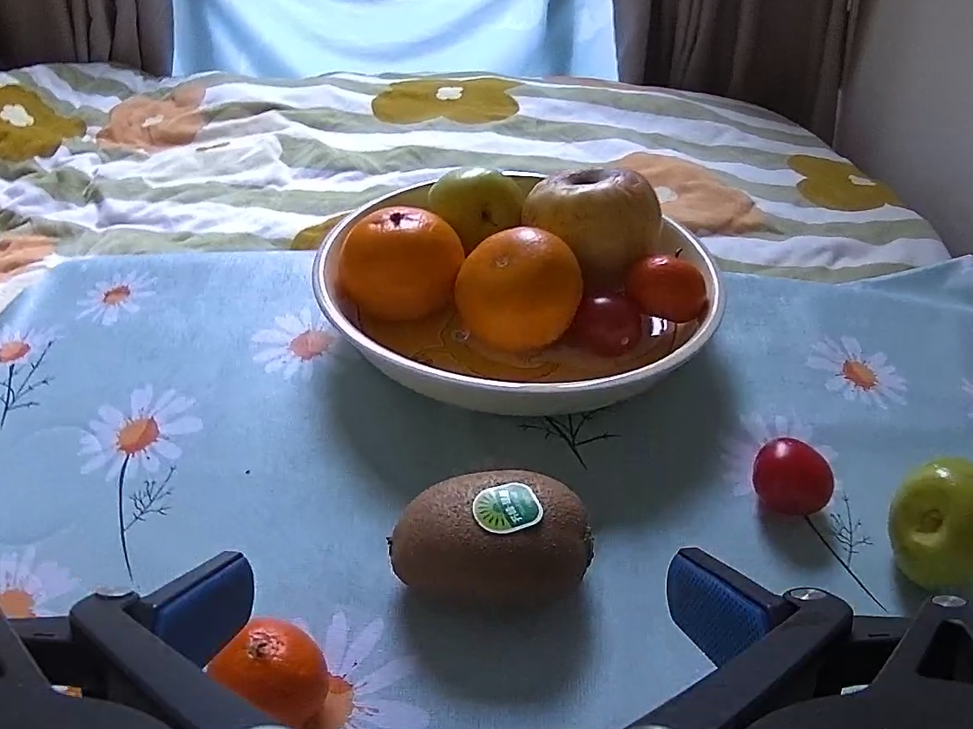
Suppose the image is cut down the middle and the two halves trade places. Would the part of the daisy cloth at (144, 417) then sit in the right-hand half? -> Yes.
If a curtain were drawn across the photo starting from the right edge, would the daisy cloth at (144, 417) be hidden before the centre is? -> No.
